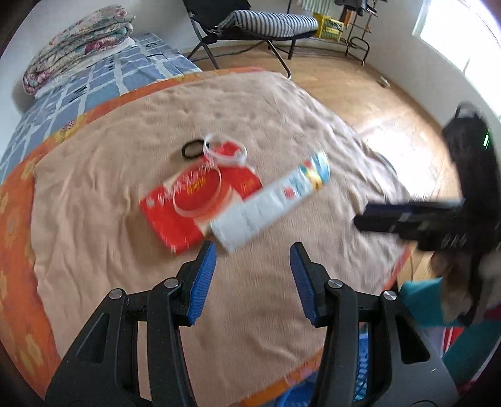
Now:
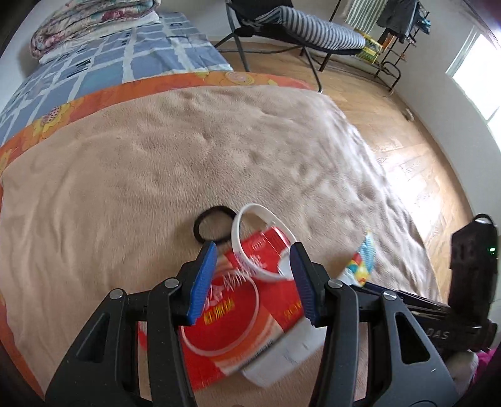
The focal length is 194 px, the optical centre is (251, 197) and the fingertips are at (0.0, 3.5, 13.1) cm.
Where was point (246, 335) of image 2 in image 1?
[214, 201]
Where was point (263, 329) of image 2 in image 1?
[226, 195]
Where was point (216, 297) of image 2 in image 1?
[194, 178]
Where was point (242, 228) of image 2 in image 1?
[208, 143]
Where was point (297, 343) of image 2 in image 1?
[254, 206]
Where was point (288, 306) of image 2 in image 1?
[243, 181]
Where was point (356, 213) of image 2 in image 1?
[300, 137]
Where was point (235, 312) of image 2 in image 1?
[206, 186]
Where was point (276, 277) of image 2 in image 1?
[232, 161]
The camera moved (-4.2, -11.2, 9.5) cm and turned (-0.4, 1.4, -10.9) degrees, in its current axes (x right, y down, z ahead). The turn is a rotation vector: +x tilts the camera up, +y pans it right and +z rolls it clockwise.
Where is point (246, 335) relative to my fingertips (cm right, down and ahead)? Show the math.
In image 1: (214, 201)
Lens distortion: too large to triangulate
Depth by eye ≈ 11.8 cm
Right of the camera ≈ -0.4 cm
Down from the camera ≈ 10.3 cm
From the fingertips = (right, down, depth) - fingertips = (-0.4, 10.3, 11.8) - (0.0, 3.5, 13.1) = (-0.4, 6.8, -1.3) cm
Between the fingers? no
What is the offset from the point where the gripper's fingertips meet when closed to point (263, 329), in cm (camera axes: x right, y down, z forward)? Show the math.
In image 1: (226, 195)
Lens distortion: too large to triangulate
Depth by eye ≈ 12.3 cm
Right of the camera ≈ 0.9 cm
Down from the camera ≈ 10.1 cm
From the fingertips = (right, down, depth) - fingertips = (0.9, 10.1, 12.3) - (0.0, 3.5, 13.1) = (0.9, 6.6, -0.8) cm
Between the fingers? no
